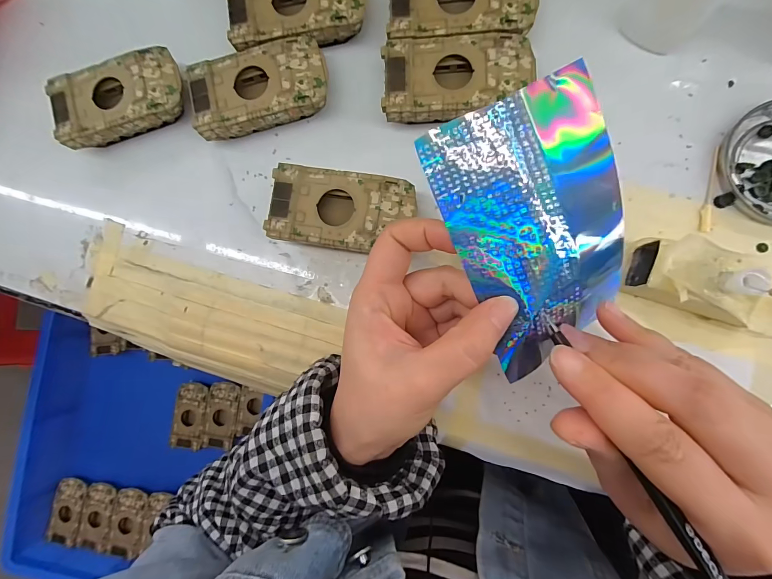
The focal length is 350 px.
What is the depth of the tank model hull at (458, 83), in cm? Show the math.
Endpoints: (384, 82), (536, 72)
Physical size ≈ 10.3 cm
Apparent size = √((536 - 384)² + (82 - 72)²) = 152 px
Depth = focal length · physical size / apparent size = 350 · 10.3 / 152 = 23.7 cm
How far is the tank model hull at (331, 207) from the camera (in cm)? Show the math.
Endpoints: (272, 191), (417, 213)
Physical size ≈ 10.1 cm
Apparent size = √((417 - 272)² + (213 - 191)²) = 147 px
Depth = focal length · physical size / apparent size = 350 · 10.1 / 147 = 24.0 cm
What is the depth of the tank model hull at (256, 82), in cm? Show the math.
Endpoints: (191, 108), (327, 68)
Physical size ≈ 10.2 cm
Apparent size = √((327 - 191)² + (108 - 68)²) = 142 px
Depth = focal length · physical size / apparent size = 350 · 10.2 / 142 = 25.1 cm
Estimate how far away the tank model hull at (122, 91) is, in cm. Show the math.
Endpoints: (53, 120), (181, 77)
Physical size ≈ 10.1 cm
Apparent size = √((181 - 53)² + (120 - 77)²) = 135 px
Depth = focal length · physical size / apparent size = 350 · 10.1 / 135 = 26.2 cm
